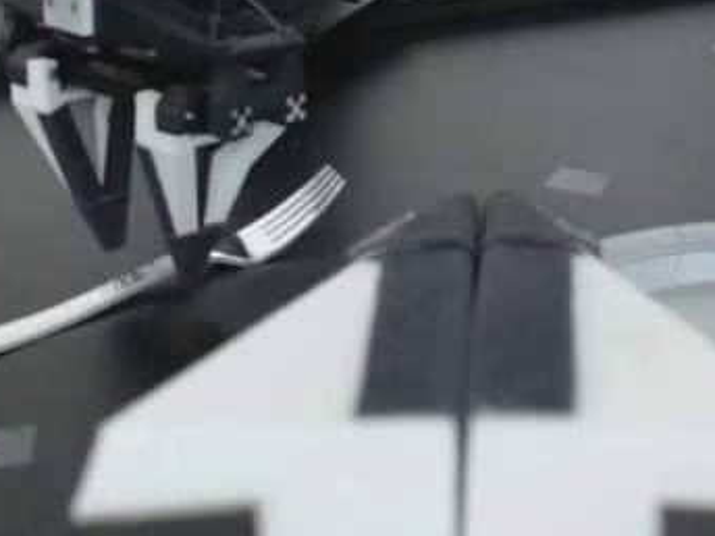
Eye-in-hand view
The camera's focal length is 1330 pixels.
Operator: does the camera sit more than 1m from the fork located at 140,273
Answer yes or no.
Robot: No.
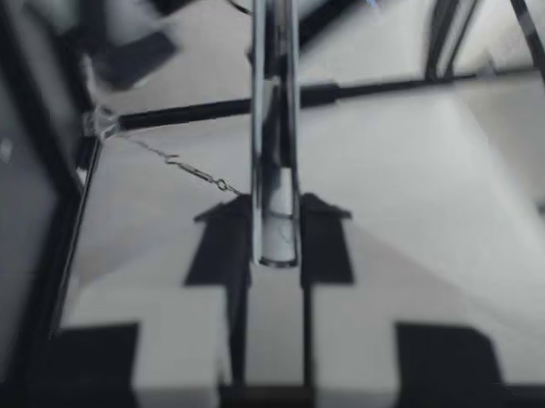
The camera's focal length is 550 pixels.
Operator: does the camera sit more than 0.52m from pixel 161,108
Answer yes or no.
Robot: Yes.
